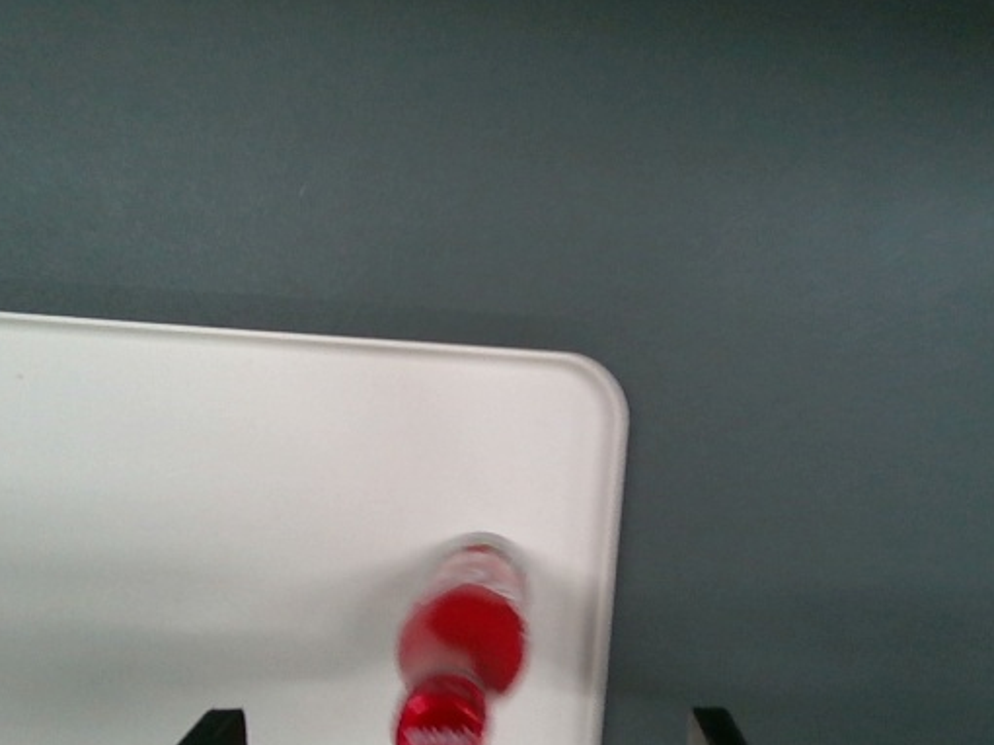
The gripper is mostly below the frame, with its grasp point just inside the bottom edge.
1. Which way must you shift to be aligned with the tray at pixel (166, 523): left or right? Answer in JSON.
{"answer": "left"}
2. Is the pointing axis of your fingers within 10 millimeters of the coke bottle? Answer in JSON.
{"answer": false}
3. Is the gripper going to be short of the tray even after moving 400 millimeters in the direction it points? Answer in JSON.
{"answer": false}
4. Let me know the depth of the coke bottle. Answer in millimeters. Answer in JSON.
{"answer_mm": 254}
